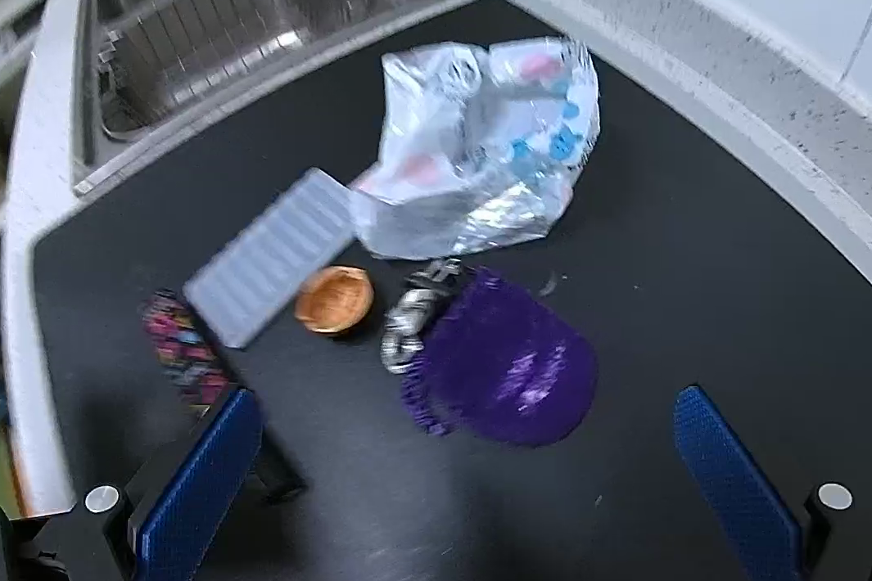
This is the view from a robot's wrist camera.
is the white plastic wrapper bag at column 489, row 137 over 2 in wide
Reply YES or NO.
YES.
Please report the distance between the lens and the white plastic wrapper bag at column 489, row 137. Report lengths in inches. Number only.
9.9
